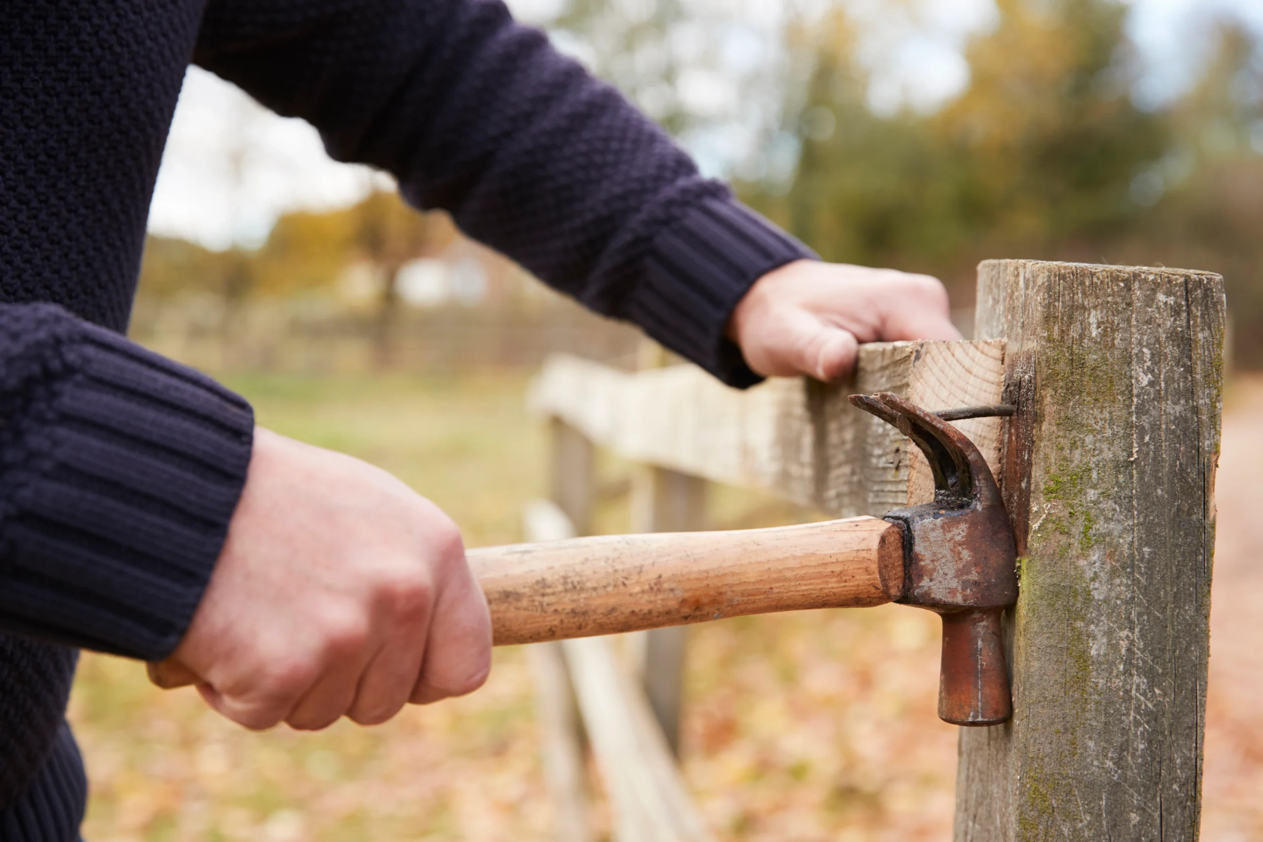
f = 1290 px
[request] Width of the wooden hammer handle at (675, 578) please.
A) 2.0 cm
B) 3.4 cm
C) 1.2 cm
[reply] B
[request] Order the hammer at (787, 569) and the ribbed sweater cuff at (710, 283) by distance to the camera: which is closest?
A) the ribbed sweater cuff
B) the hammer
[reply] B
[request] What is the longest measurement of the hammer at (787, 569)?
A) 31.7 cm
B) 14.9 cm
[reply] A
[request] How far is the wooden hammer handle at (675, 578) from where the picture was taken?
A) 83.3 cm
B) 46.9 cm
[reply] B
